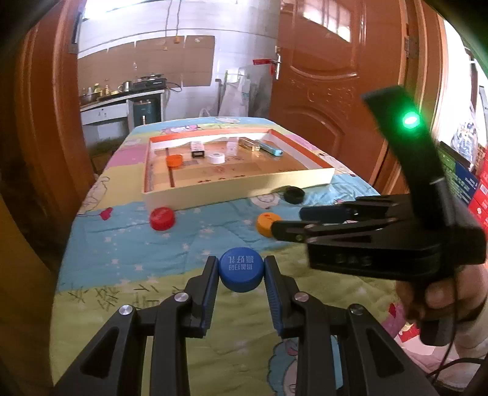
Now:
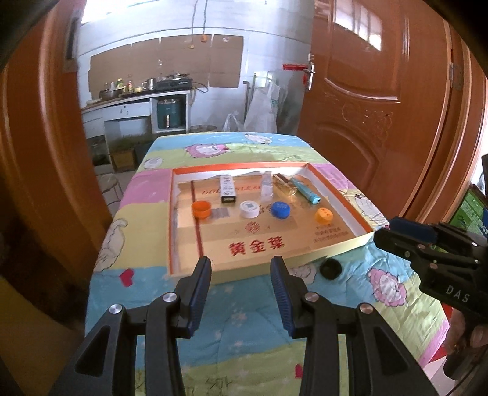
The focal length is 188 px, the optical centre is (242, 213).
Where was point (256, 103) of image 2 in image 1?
[228, 98]
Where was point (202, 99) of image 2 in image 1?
[176, 99]
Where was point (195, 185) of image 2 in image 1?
[170, 150]
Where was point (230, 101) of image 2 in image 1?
[203, 99]
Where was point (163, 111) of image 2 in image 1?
[139, 112]
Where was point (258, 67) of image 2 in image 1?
[229, 64]
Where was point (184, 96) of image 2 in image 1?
[158, 96]
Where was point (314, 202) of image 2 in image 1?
[276, 154]
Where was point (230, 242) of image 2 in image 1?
[199, 179]
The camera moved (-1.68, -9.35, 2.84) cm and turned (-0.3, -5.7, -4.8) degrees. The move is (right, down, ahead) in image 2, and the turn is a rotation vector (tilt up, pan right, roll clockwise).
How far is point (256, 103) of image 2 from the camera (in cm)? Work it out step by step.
In image 1: (228, 98)
Lens distortion: too large to triangulate
Estimated depth ≈ 139.0 cm
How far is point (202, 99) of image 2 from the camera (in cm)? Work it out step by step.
In image 1: (176, 99)
Lens distortion: too large to triangulate
Estimated depth ≈ 170.0 cm
